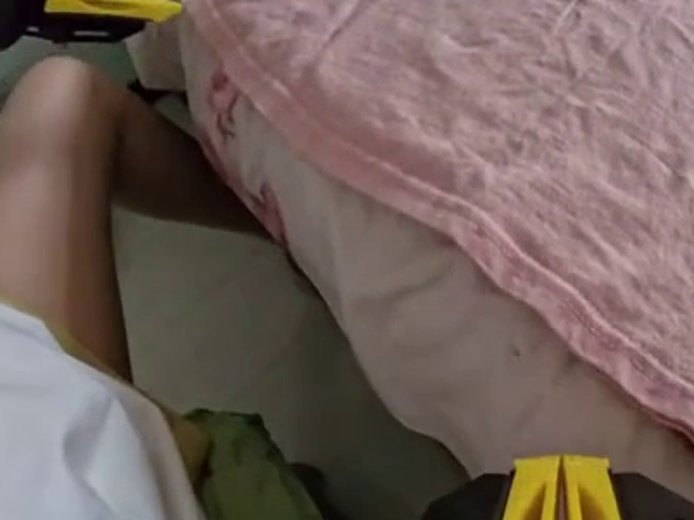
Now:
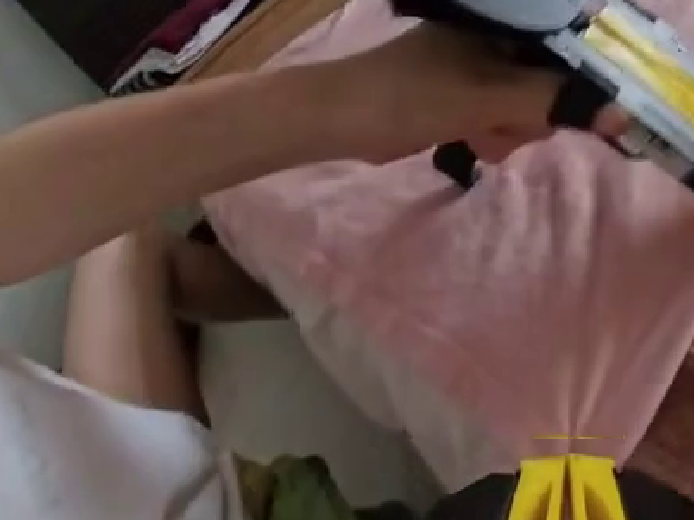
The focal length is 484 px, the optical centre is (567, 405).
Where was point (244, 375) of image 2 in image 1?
[144, 277]
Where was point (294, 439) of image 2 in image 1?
[195, 365]
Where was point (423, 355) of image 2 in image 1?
[609, 400]
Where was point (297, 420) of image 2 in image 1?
[202, 344]
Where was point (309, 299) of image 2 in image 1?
[387, 258]
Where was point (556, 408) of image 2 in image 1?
out of view
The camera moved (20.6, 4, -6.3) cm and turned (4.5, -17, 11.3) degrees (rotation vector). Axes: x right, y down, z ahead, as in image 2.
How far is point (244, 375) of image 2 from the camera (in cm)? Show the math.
In image 1: (144, 277)
Lens distortion: too large to triangulate
Estimated depth ≈ 139.1 cm
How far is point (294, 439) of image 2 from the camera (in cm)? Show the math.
In image 1: (195, 365)
Lens distortion: too large to triangulate
Estimated depth ≈ 126.4 cm
